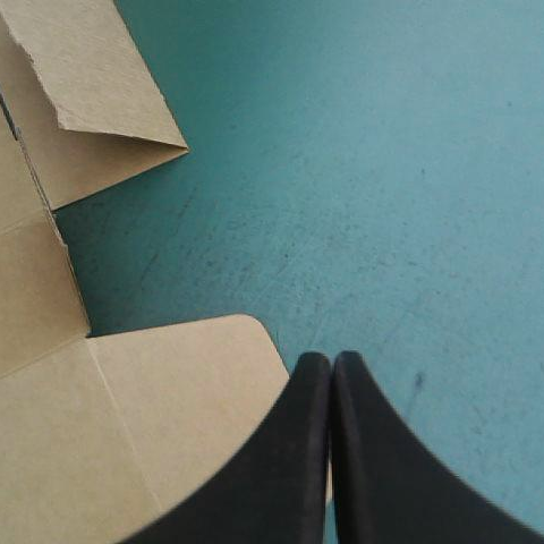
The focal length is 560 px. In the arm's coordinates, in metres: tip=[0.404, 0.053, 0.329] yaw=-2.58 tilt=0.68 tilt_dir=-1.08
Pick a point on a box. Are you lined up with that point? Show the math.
Box: at (30, 285)
Going straight down, the gripper lands at: (298, 416)
Offset right in the image ≈ -0.179 m
Offset up in the image ≈ 0.081 m
Image right, in the arm's axes = (cos(yaw), sin(yaw)) = (cos(-2.58), sin(-2.58)) = (-0.846, -0.533)
Image up, in the arm's axes = (-sin(yaw), cos(yaw)) = (0.533, -0.846)
Move = offset right · image right + offset up · image up = -0.179 · (-0.846, -0.533) + 0.081 · (0.533, -0.846) = (0.195, 0.027) m
Goal = tip + move = (0.404, 0.053) + (0.195, 0.027) = (0.599, 0.080) m
Distance to move = √(0.195² + 0.027²) = 0.197 m
Lined up (within 0.02 m)? 0.197 ≥ 0.02, so no
